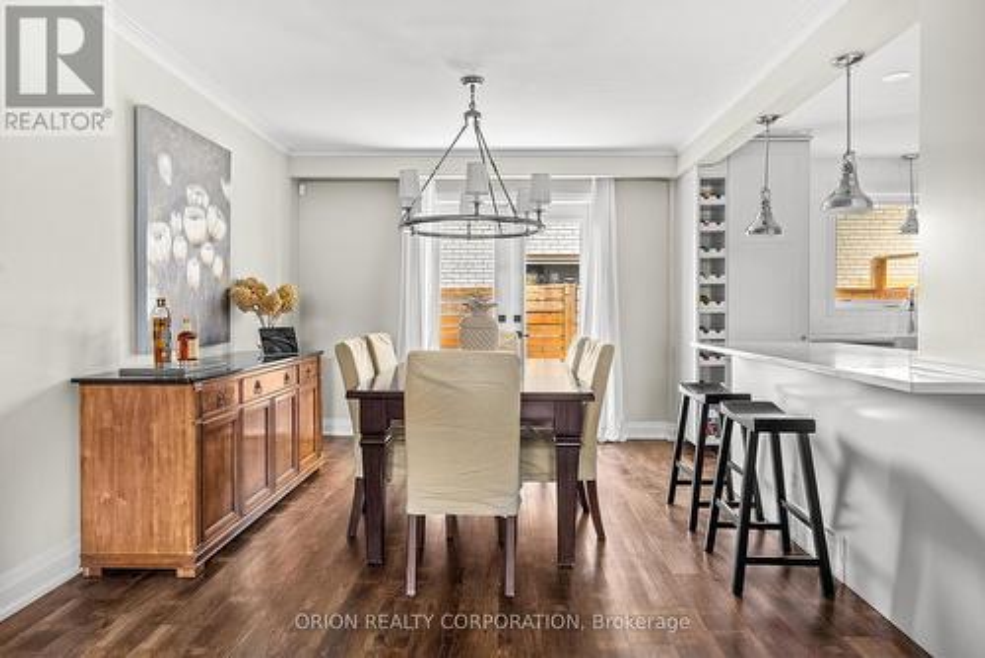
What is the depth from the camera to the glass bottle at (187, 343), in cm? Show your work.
Edges: (186, 317), (186, 363)
Actual span across the line of sight: about 22.7 cm
Span in the image = 363 - 317 = 46 px
Focal length: about 700 px
Depth = focal length * actual span / span in the image = 700 * 22.7 / 46 = 345.4 cm
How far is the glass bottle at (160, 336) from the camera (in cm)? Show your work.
Edges: (160, 296), (160, 367)
Actual span across the line of sight: about 33.8 cm
Span in the image = 367 - 296 = 71 px
Depth = focal length * actual span / span in the image = 700 * 33.8 / 71 = 333.2 cm
